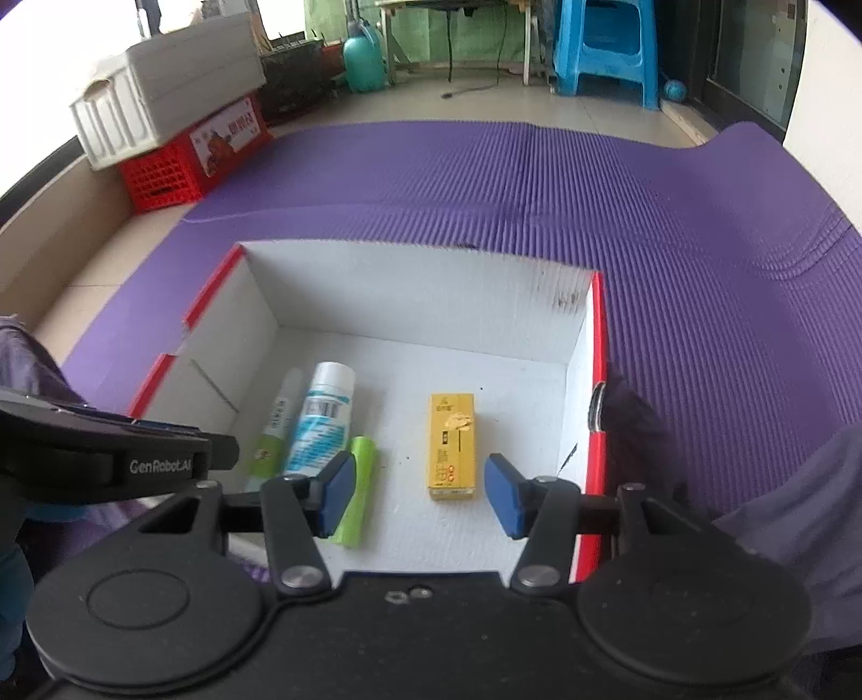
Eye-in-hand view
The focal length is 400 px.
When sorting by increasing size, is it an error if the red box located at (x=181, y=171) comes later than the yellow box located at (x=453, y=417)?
No.

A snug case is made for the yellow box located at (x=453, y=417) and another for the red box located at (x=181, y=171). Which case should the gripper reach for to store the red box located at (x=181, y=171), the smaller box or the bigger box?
The bigger box.

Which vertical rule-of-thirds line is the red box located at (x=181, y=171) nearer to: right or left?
Left.

